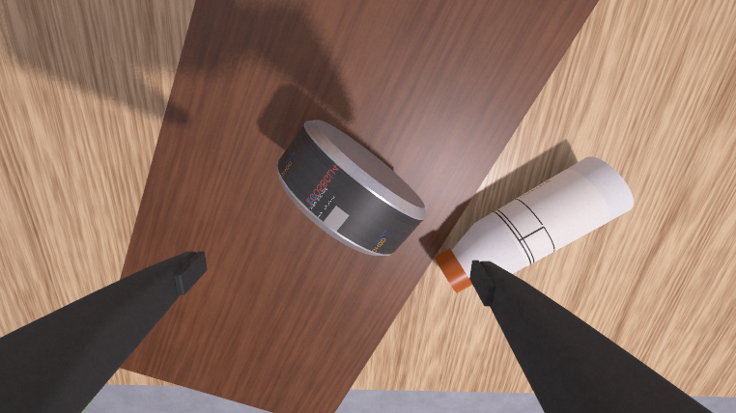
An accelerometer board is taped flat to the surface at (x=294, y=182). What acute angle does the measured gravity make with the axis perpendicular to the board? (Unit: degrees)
46

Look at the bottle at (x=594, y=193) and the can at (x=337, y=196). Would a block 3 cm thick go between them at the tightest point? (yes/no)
Yes.

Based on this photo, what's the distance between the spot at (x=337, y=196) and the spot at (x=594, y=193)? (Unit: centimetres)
16

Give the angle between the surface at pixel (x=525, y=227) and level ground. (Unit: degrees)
39

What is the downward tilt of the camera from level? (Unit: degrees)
69

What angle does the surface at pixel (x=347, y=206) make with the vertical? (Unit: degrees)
82

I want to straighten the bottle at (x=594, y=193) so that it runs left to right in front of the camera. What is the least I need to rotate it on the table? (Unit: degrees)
33

